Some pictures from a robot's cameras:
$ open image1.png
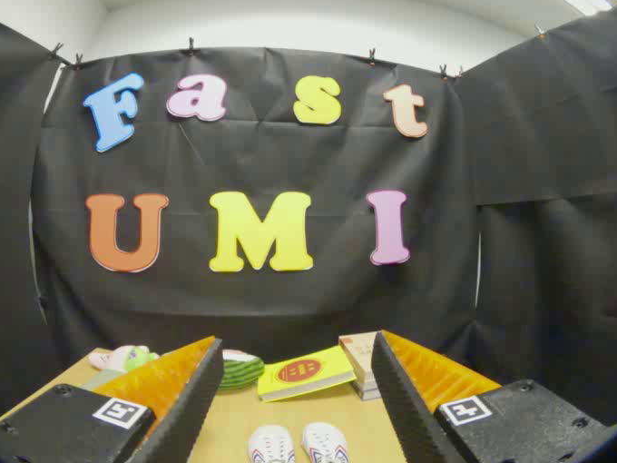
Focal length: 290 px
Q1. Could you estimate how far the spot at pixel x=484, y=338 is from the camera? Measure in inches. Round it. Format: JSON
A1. {"estimate_in": 39}

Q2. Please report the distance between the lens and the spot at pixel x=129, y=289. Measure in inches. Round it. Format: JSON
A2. {"estimate_in": 35}

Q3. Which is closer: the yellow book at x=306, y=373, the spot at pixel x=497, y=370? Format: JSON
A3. {"estimate": "yellow book at x=306, y=373"}

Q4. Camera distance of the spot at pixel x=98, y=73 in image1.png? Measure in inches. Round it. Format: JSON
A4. {"estimate_in": 32}

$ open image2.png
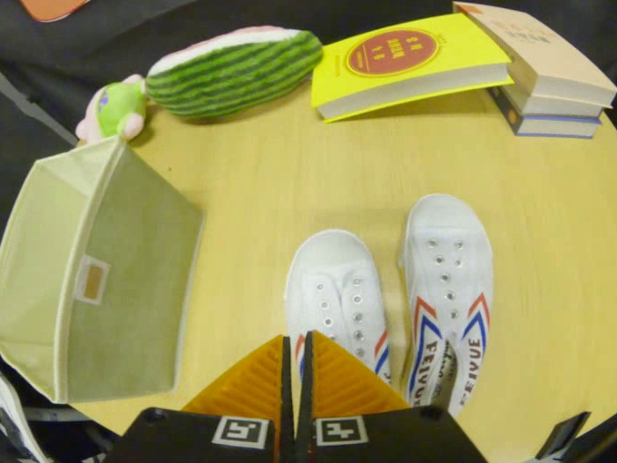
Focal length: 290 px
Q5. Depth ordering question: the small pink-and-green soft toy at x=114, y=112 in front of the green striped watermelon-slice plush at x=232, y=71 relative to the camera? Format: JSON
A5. {"estimate": false}

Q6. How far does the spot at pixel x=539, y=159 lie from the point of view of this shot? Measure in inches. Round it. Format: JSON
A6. {"estimate_in": 11}

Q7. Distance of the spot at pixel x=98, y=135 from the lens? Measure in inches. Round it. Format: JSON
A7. {"estimate_in": 16}

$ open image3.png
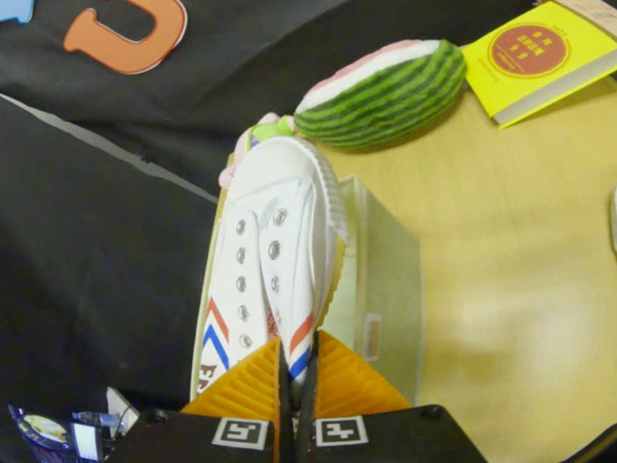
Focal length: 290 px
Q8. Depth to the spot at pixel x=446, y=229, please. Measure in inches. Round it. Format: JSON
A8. {"estimate_in": 13}

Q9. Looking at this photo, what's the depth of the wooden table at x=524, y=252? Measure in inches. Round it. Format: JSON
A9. {"estimate_in": 10}

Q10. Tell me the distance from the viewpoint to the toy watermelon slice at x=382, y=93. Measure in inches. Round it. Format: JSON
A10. {"estimate_in": 13}

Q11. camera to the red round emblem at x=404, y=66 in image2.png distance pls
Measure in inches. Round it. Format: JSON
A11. {"estimate_in": 12}

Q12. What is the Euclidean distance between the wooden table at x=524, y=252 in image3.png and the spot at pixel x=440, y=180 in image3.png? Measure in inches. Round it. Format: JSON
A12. {"estimate_in": 6}

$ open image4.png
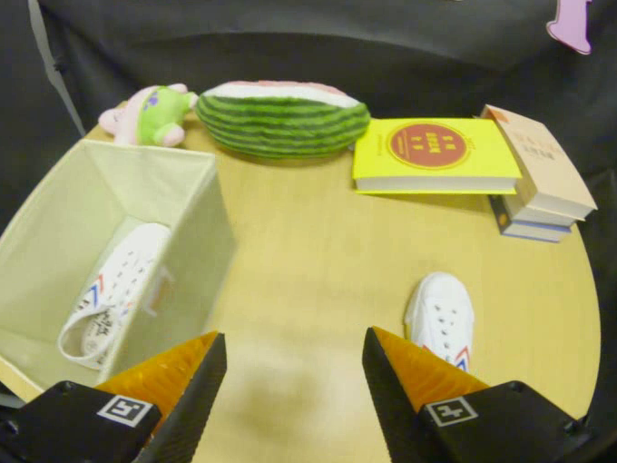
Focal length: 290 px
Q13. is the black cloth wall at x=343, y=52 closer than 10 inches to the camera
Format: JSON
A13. {"estimate": false}

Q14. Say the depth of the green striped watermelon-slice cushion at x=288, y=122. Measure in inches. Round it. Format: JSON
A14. {"estimate_in": 15}

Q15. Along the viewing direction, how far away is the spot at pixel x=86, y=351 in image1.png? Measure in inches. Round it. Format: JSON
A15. {"estimate_in": 32}

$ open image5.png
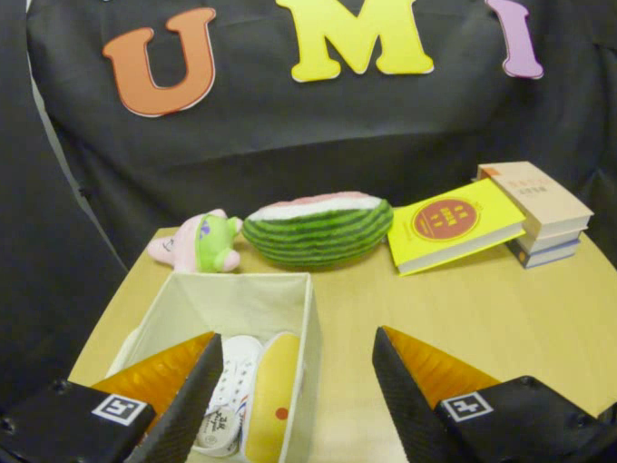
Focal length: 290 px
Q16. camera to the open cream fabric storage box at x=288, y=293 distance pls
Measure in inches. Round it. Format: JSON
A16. {"estimate_in": 14}

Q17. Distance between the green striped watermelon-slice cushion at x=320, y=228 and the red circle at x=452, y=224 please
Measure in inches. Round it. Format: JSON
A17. {"estimate_in": 11}

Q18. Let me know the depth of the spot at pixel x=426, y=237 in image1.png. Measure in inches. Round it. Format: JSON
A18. {"estimate_in": 42}

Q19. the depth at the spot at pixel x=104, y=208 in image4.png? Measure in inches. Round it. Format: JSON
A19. {"estimate_in": 14}

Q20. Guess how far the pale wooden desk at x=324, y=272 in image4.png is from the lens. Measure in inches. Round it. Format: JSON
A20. {"estimate_in": 15}

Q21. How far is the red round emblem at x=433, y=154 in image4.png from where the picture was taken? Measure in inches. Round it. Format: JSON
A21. {"estimate_in": 17}

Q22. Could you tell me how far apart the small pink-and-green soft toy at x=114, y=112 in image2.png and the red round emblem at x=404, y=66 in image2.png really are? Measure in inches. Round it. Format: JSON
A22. {"estimate_in": 19}

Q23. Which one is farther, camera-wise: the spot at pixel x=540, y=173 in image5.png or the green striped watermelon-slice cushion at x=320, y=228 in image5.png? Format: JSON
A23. {"estimate": "spot at pixel x=540, y=173 in image5.png"}

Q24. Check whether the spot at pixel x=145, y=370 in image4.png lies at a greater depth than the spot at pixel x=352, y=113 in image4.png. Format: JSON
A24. {"estimate": false}

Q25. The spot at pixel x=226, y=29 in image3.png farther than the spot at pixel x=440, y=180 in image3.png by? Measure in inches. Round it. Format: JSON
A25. {"estimate_in": 3}

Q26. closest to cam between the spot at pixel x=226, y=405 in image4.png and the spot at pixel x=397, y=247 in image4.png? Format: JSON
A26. {"estimate": "spot at pixel x=226, y=405 in image4.png"}

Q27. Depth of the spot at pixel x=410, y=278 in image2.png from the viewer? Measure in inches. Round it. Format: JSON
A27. {"estimate_in": 10}

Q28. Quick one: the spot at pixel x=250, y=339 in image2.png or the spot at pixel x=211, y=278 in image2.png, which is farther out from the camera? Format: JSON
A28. {"estimate": "spot at pixel x=211, y=278 in image2.png"}

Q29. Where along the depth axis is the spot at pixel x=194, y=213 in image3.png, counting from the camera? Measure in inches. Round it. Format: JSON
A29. {"estimate_in": 40}

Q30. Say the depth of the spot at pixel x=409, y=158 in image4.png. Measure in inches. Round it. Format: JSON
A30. {"estimate_in": 17}

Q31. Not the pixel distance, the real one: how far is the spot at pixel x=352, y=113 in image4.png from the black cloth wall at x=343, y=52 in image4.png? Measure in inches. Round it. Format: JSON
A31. {"estimate_in": 9}

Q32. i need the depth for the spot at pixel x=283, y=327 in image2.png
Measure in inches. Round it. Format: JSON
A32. {"estimate_in": 11}

